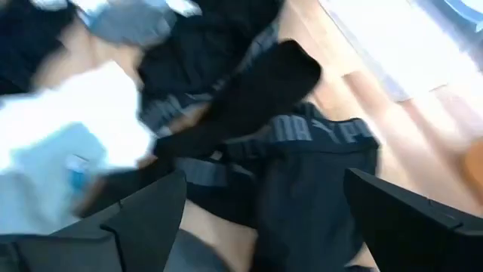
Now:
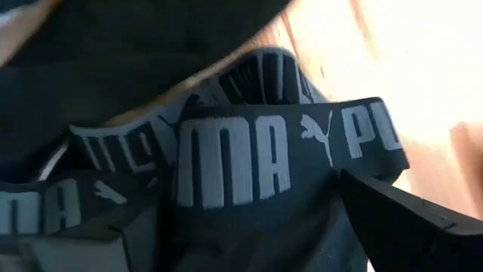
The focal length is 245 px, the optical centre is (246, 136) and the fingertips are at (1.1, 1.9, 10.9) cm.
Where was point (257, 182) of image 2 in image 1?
[295, 135]
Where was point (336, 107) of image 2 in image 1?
[335, 122]
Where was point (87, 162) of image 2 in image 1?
[230, 159]
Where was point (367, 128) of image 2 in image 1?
[354, 130]
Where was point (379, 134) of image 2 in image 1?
[360, 132]
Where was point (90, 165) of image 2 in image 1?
[232, 158]
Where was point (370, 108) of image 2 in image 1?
[355, 123]
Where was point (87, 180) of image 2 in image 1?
[230, 164]
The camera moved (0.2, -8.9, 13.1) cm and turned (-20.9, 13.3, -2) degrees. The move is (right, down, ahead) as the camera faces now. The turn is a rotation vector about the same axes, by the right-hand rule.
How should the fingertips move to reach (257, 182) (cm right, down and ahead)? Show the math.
Same point in image 1: (295, 135)
Lens distortion: small
With the camera's turn undone = (295, 135) rotated by (20.9, -13.3, 2) degrees = (240, 43)
Parallax in y = 43 - 182 = -139 px
Pixels from centre = 43 - 136 = -93 px
Depth = (focal length * move down - pixels from centre * move ahead) / parallax = (245 * (-8.9) - (-93) * 13.1) / (-139) = (-2180.5 - (-1218.3)) / (-139) = -962.2 / (-139) = 6.9 cm
Right of the camera = (x - centre x) * depth / focal length = (257 - 246) * 6.9 / 245 = 0.3 cm
Down from the camera = (y - centre y) * depth / focal length = (182 - 136) * 6.9 / 245 = 1.3 cm
From the fingertips = (right, down, depth) - fingertips = (0.3, 1.3, 6.9) - (1.1, 1.9, 10.9) = (-0.8, -0.6, -4.0) cm
Would the fingertips close on that exact spot? no
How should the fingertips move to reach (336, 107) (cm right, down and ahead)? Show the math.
Same point in image 1: (335, 122)
Lens distortion: small
With the camera's turn undone = (335, 122) rotated by (20.9, -13.3, 2) degrees = (281, 32)
Parallax in y = 32 - 107 = -75 px
Pixels from centre = 32 - 136 = -104 px
Depth = (focal length * move down - pixels from centre * move ahead) / parallax = (245 * (-8.9) - (-104) * 13.1) / (-75) = (-2180.5 - (-1362.4)) / (-75) = -818.1 / (-75) = 10.9 cm
Right of the camera = (x - centre x) * depth / focal length = (336 - 246) * 10.9 / 245 = 4.0 cm
Down from the camera = (y - centre y) * depth / focal length = (107 - 136) * 10.9 / 245 = -1.3 cm
From the fingertips = (right, down, depth) - fingertips = (4.0, -1.3, 10.9) - (1.1, 1.9, 10.9) = (2.9, -3.2, 0.0) cm
Would the fingertips close on that exact spot? no
